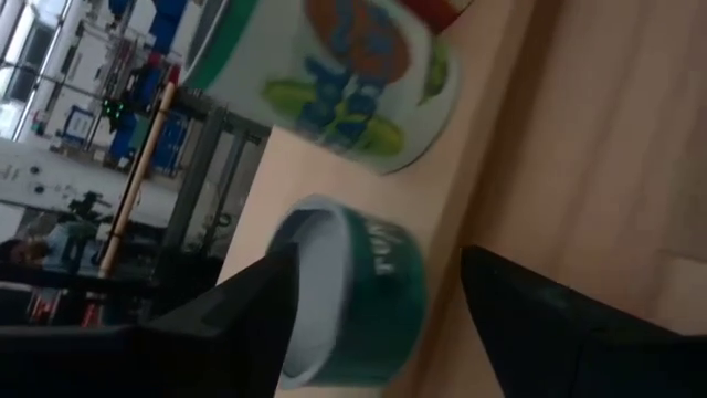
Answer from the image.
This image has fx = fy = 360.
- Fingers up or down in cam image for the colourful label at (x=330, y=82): up
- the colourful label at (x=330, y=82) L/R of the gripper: left
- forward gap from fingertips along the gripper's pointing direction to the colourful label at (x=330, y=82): 0.021 m
